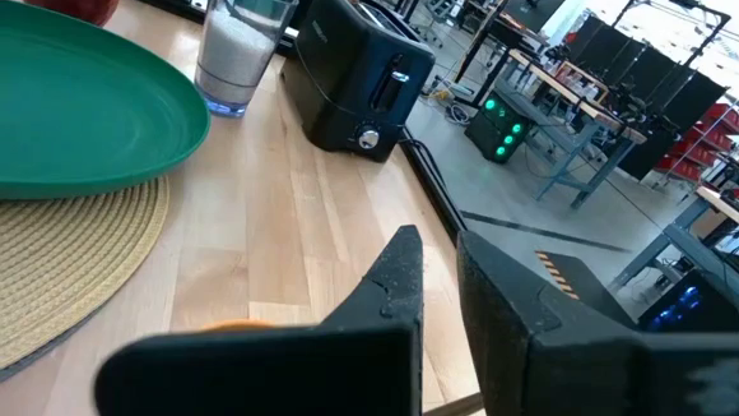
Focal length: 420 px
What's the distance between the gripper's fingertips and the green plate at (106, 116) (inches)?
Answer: It measures 14.2 inches.
